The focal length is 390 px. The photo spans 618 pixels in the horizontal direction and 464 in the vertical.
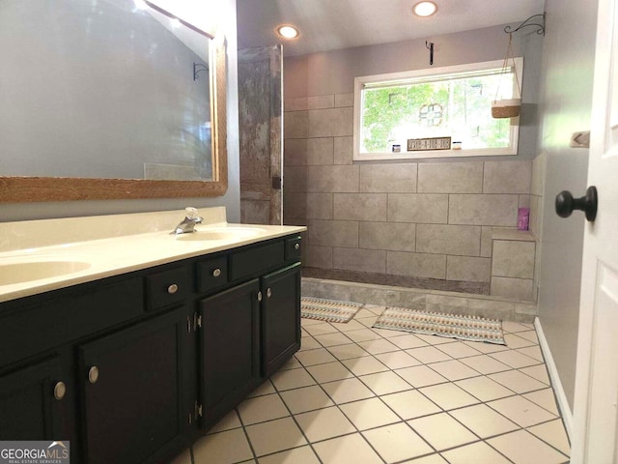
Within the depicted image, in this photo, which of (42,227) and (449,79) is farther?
(449,79)

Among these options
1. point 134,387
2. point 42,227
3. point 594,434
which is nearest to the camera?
point 594,434

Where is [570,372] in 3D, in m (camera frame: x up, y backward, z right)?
(-0.63, -1.74, 1.17)

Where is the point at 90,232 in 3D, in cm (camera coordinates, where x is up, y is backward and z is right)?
(0, -161, -91)

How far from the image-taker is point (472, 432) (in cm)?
168

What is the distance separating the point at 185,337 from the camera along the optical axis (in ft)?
4.66

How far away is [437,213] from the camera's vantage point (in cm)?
380

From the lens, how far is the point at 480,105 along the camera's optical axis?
144 inches

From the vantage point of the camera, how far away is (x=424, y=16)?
3.29 metres

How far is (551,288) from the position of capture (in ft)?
7.53

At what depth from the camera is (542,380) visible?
2.14 metres

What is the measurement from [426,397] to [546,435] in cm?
52

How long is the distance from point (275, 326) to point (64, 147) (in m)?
1.26

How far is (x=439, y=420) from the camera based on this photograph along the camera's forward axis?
5.80 ft

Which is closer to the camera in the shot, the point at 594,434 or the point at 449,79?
the point at 594,434

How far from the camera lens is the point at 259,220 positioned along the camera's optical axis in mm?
3574

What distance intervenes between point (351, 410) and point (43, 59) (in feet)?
6.51

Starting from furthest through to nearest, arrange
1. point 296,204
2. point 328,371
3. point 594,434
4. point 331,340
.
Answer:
point 296,204 > point 331,340 > point 328,371 > point 594,434

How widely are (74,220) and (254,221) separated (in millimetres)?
2082

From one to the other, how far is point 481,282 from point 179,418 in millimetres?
3115

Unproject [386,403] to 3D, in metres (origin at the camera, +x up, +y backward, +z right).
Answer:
(-0.84, -1.91, 0.38)

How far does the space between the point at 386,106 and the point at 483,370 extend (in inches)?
106

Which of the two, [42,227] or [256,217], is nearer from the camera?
[42,227]
